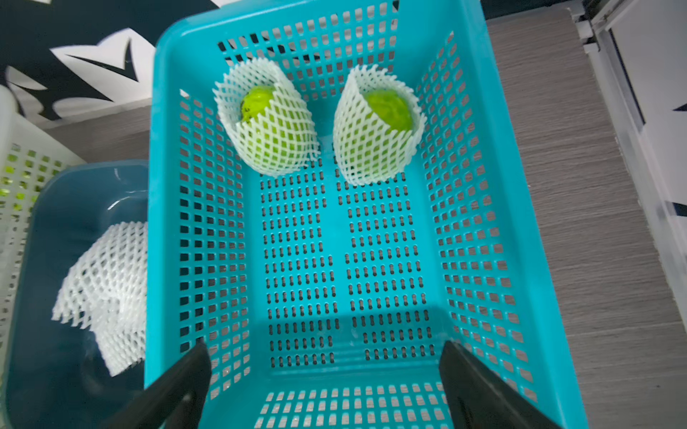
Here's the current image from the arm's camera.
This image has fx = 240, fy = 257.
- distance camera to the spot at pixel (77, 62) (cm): 29.0
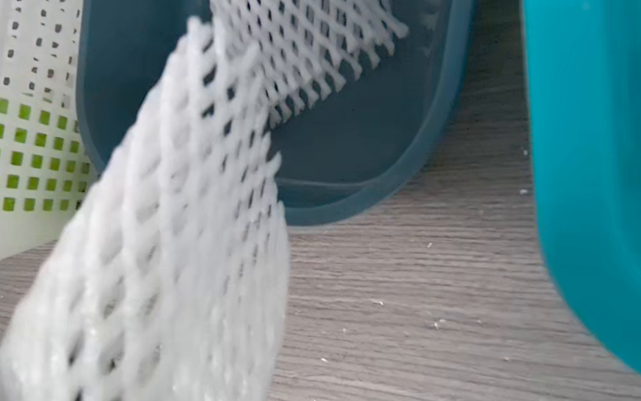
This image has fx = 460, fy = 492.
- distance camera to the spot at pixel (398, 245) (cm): 21.3
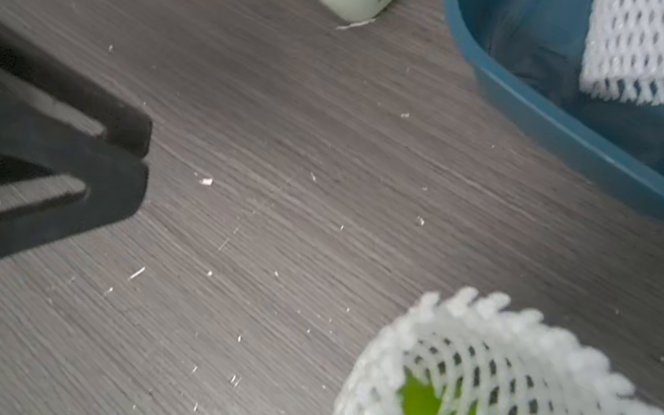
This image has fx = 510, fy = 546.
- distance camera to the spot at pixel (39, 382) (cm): 29.8
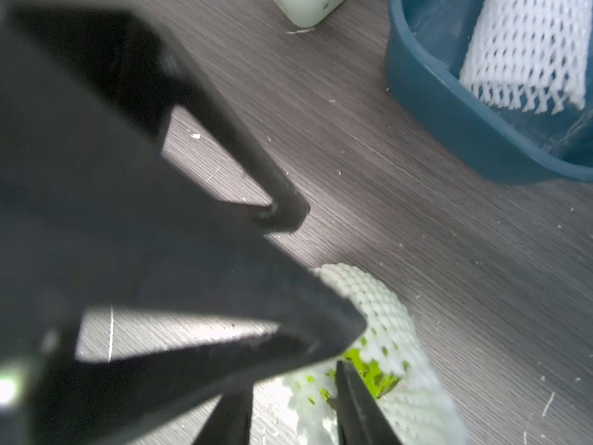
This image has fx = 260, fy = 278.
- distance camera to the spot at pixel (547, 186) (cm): 17.7
